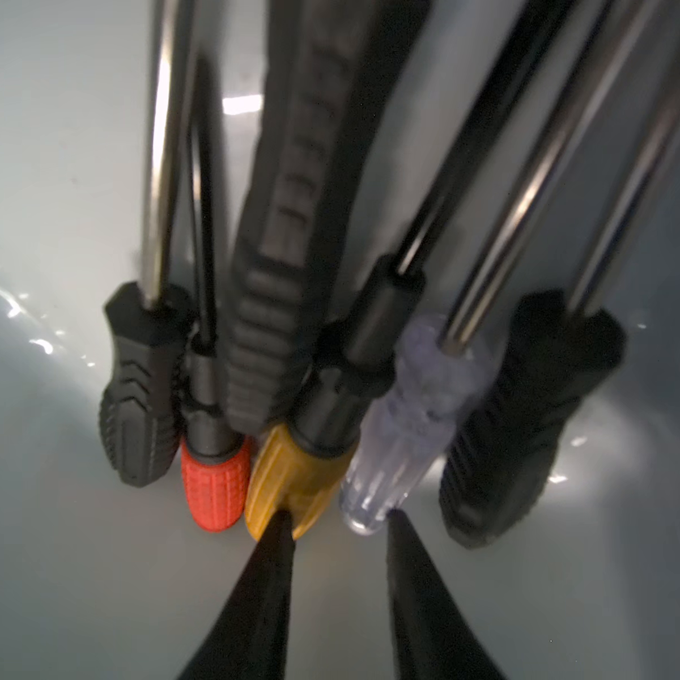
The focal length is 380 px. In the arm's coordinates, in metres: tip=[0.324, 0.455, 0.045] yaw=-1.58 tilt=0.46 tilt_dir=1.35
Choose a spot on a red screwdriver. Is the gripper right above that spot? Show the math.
Red screwdriver: at (213, 489)
Where the gripper would land: (373, 498)
Error right in the image ≈ -0.042 m
Error up in the image ≈ 0.002 m
Image right, in the arm's axes = (cos(yaw), sin(yaw)) = (cos(-1.58), sin(-1.58)) = (-0.009, -1.000)
Image up, in the arm's axes = (-sin(yaw), cos(yaw)) = (1.000, -0.009)
Move = error right · image right + error up · image up = -0.042 · (-0.009, -1.000) + 0.002 · (1.000, -0.009) = (0.002, 0.042) m
New position = tip + move = (0.324, 0.455) + (0.002, 0.042) = (0.326, 0.497) m
Length of the move = √(0.002² + 0.042²) = 0.042 m
Lined up (within 0.02 m)? 0.042 ≥ 0.02, so no
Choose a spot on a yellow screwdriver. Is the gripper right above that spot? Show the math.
Yellow screwdriver: at (293, 489)
Where the gripper would land: (373, 498)
Error right in the image ≈ -0.015 m
Error up in the image ≈ 0.011 m
Image right, in the arm's axes = (cos(yaw), sin(yaw)) = (cos(-1.58), sin(-1.58)) = (-0.009, -1.000)
Image up, in the arm's axes = (-sin(yaw), cos(yaw)) = (1.000, -0.009)
Move = error right · image right + error up · image up = -0.015 · (-0.009, -1.000) + 0.011 · (1.000, -0.009) = (0.011, 0.015) m
New position = tip + move = (0.324, 0.455) + (0.011, 0.015) = (0.335, 0.470) m
Length of the move = √(0.011² + 0.015²) = 0.019 m
Lined up (within 0.02 m)? 0.019 < 0.02, so yes
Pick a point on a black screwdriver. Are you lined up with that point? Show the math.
Black screwdriver: at (140, 405)
Where the gripper would land: (373, 498)
Error right in the image ≈ -0.048 m
Error up in the image ≈ 0.033 m
Image right, in the arm's axes = (cos(yaw), sin(yaw)) = (cos(-1.58), sin(-1.58)) = (-0.009, -1.000)
Image up, in the arm's axes = (-sin(yaw), cos(yaw)) = (1.000, -0.009)
Move = error right · image right + error up · image up = -0.048 · (-0.009, -1.000) + 0.033 · (1.000, -0.009) = (0.033, 0.048) m
New position = tip + move = (0.324, 0.455) + (0.033, 0.048) = (0.357, 0.503) m
Length of the move = √(0.033² + 0.048²) = 0.058 m
Lined up (within 0.02 m)? 0.058 ≥ 0.02, so no
